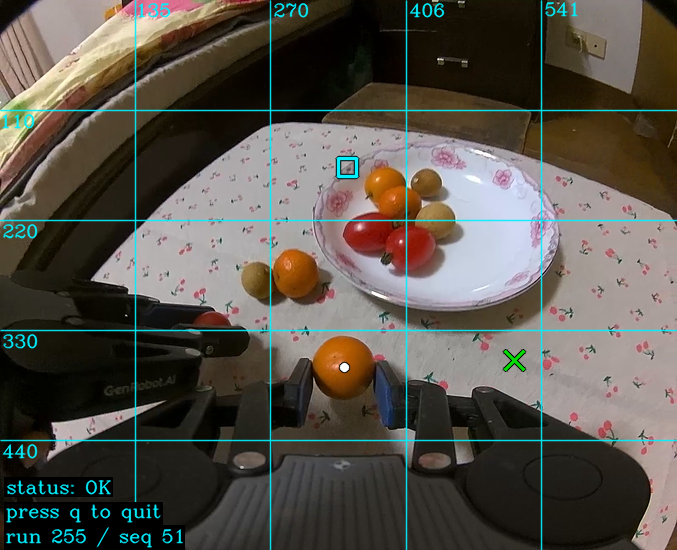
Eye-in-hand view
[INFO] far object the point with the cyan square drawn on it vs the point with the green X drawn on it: the point with the cyan square drawn on it
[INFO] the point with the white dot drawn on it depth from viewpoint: 13 cm
